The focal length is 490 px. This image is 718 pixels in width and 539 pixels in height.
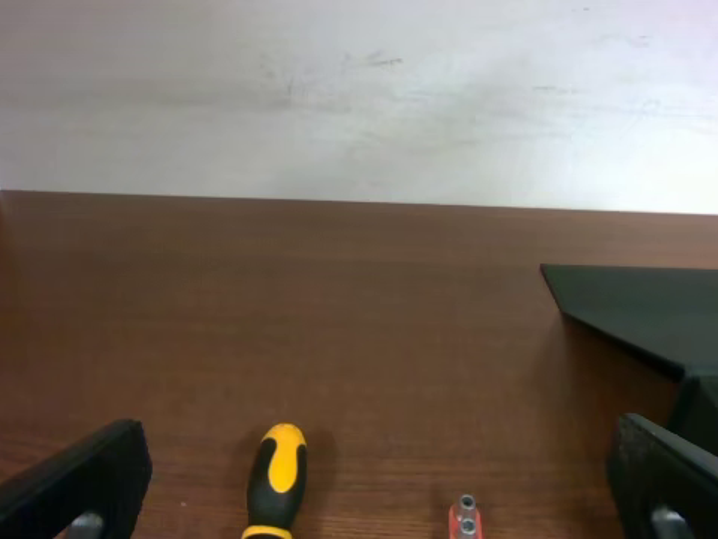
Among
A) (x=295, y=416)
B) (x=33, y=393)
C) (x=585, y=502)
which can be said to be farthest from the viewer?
(x=33, y=393)

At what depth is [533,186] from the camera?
59.8cm

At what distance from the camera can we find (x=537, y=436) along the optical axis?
305 millimetres

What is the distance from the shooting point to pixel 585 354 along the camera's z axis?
0.372m

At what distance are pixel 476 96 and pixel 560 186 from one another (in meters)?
0.156

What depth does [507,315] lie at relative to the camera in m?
0.417

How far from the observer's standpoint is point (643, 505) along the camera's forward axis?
81 millimetres

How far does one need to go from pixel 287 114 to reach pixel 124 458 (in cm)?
54.2

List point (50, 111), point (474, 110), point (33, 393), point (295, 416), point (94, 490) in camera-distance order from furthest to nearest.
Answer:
point (50, 111) → point (474, 110) → point (33, 393) → point (295, 416) → point (94, 490)

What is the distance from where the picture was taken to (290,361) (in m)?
0.369

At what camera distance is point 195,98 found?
1.913ft

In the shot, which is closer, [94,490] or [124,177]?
[94,490]

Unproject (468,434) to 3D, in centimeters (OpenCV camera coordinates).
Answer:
(7.1, 10.6, 30.7)

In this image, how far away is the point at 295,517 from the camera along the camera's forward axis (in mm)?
242

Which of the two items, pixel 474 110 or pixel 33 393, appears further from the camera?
pixel 474 110

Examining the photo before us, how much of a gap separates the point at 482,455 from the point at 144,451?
0.242 meters

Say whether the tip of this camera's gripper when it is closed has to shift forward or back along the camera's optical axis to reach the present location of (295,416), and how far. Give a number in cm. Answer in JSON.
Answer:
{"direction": "forward", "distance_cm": 22.7}

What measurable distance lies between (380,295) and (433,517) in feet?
0.709

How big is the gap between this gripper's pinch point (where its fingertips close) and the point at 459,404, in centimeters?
25.0

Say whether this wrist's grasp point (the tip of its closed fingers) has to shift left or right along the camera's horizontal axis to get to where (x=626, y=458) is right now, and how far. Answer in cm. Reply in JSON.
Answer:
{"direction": "right", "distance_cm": 4.6}

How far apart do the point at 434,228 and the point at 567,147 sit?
19.0 centimetres

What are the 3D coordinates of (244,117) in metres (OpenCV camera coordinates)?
(-0.136, -0.182, 0.589)

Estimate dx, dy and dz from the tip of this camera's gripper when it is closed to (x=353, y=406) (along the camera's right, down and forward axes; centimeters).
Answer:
(-0.7, 5.9, 23.4)

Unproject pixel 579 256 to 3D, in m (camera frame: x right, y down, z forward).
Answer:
(0.235, -0.014, 0.504)

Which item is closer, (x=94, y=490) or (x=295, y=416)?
(x=94, y=490)

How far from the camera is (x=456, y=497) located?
0.883ft

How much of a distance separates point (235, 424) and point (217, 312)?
13.2cm
